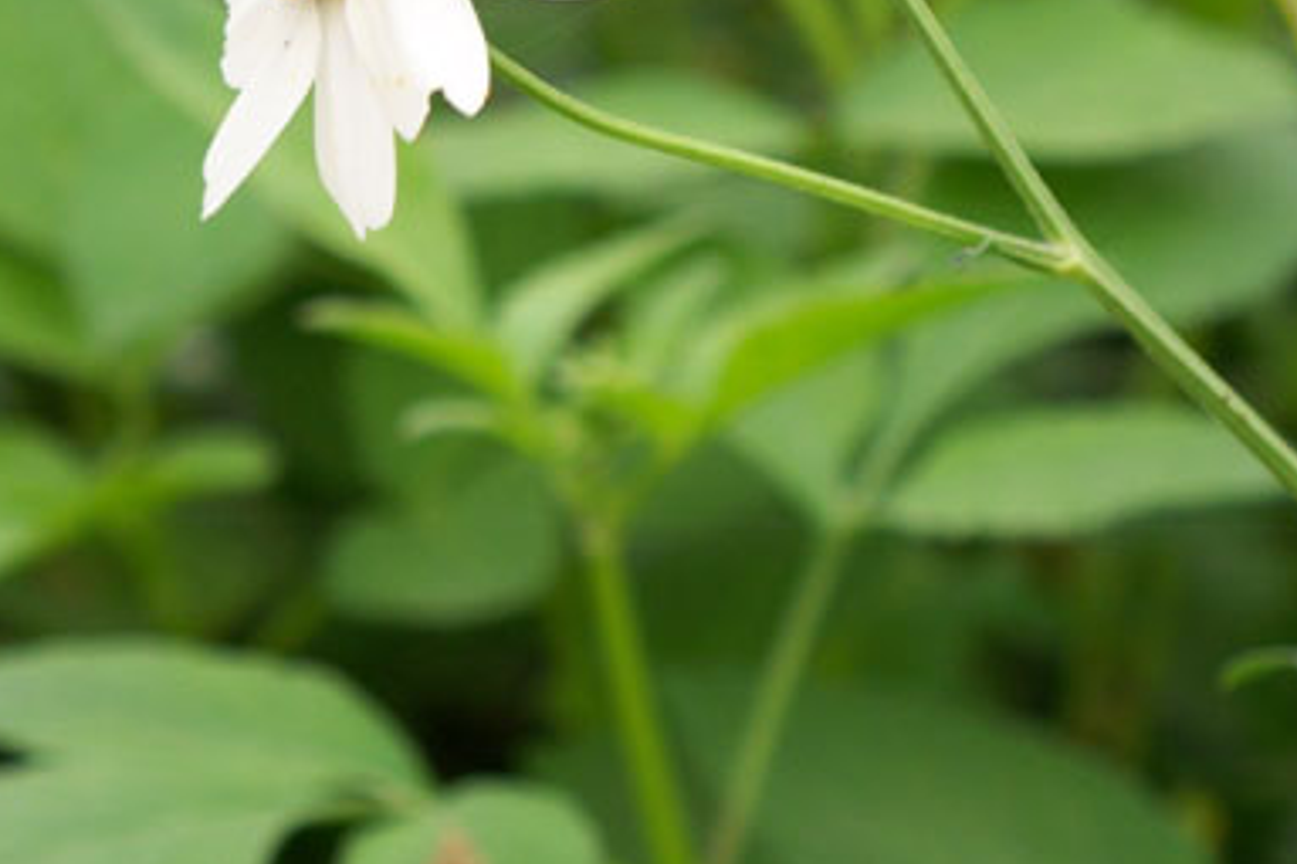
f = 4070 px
**Question:** What's the length of the vector from the green flower stem at <783, 171> to the serrated green leaf at <177, 716>?
[A] 66 millimeters
[B] 116 millimeters
**Answer:** [A] 66 millimeters

**Question:** Which sits closer to the camera, the serrated green leaf at <177, 716> or the green flower stem at <783, 171>, in this frame?
[A] the serrated green leaf
[B] the green flower stem
**Answer:** [B] the green flower stem

